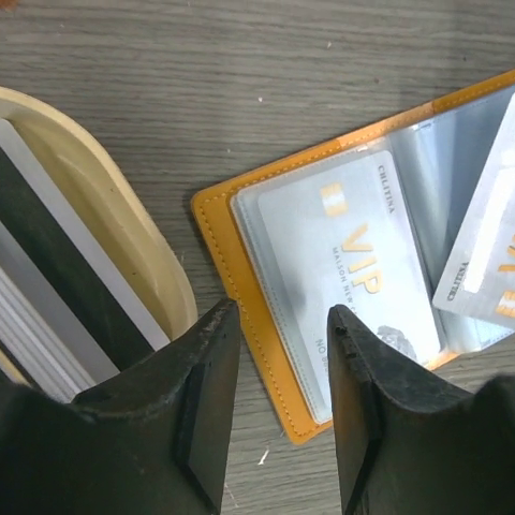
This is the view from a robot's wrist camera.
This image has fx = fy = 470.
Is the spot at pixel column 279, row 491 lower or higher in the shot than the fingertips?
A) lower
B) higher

A

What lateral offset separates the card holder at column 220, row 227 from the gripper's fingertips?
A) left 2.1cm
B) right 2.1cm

A

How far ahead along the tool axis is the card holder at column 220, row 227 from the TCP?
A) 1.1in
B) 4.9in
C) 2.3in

A

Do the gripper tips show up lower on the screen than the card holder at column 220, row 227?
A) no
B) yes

B

